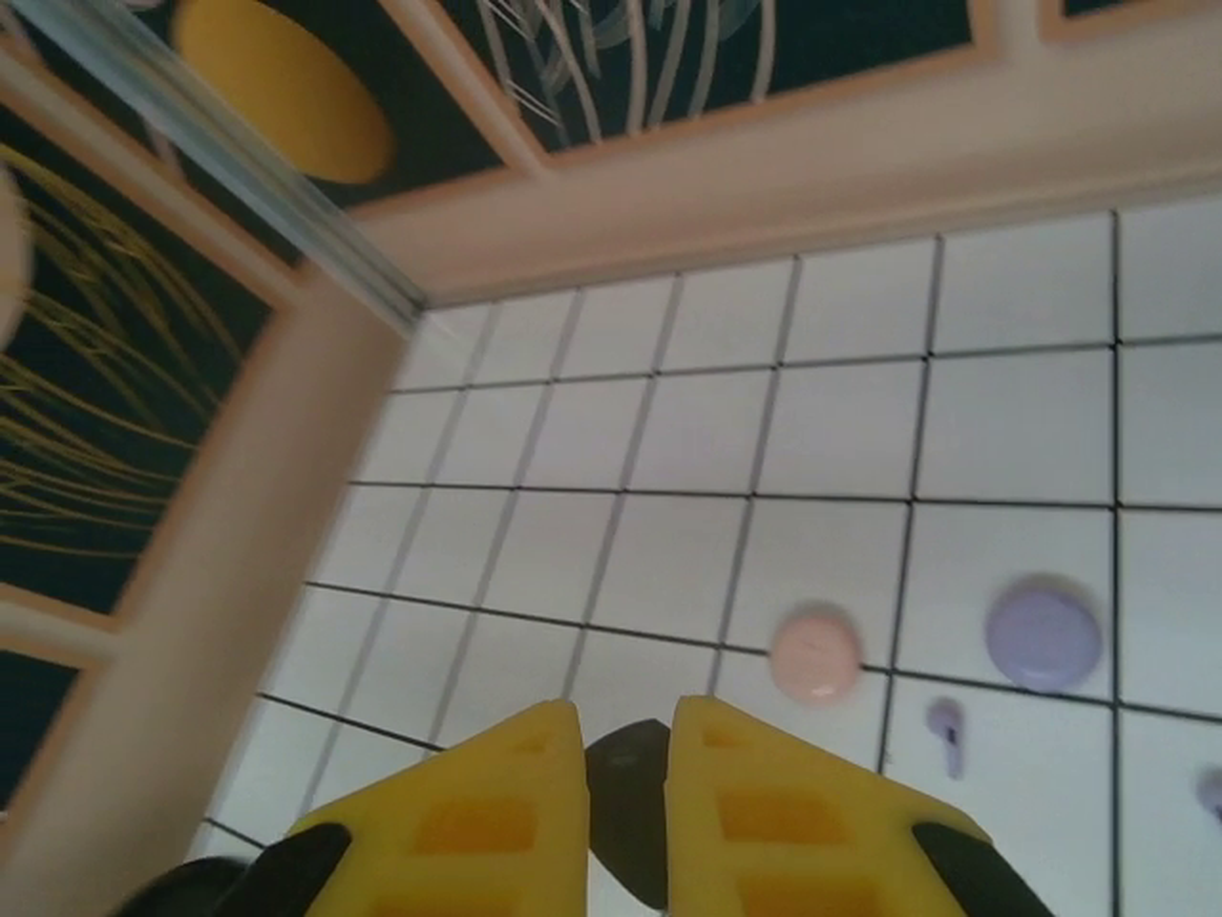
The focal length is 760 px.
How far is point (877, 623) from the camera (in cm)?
41.4
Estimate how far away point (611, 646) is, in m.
0.491
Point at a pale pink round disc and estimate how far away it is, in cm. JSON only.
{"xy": [816, 650], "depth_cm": 40.6}
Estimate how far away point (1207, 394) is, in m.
0.385
